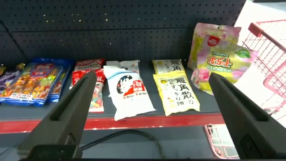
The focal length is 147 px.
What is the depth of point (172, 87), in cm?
51.7
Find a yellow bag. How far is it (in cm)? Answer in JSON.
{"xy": [176, 91], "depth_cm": 50.7}
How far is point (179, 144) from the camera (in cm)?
76.2
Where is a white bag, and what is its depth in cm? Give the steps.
Pixel: (129, 89)
Opposite edges: (109, 93), (143, 84)
Size in the image = √((143 - 109)² + (93 - 84)²) = 35 px
True size ≈ 11.7 cm
Distance from the camera = focal length · true size / size in the image = 147 · 11.7 / 35 = 49.1 cm
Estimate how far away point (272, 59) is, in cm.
45.1
